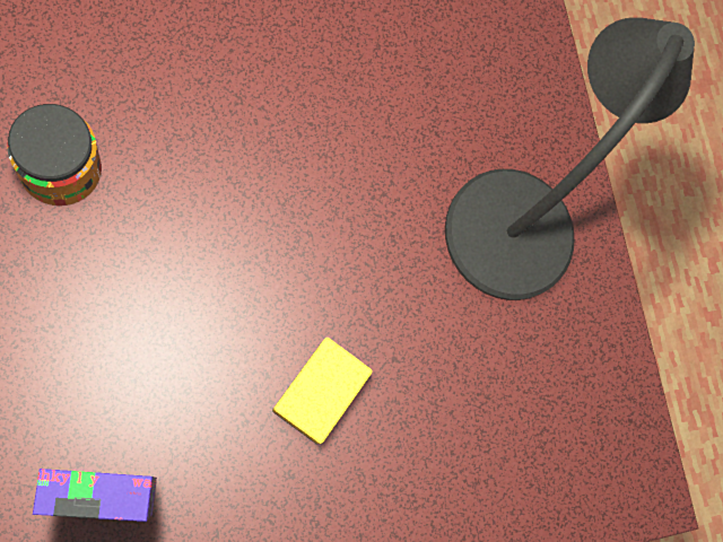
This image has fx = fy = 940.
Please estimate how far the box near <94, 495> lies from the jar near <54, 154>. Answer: 353 millimetres
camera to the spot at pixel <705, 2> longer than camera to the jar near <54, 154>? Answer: Yes
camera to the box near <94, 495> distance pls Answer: The camera is 817 millimetres from the box near <94, 495>.
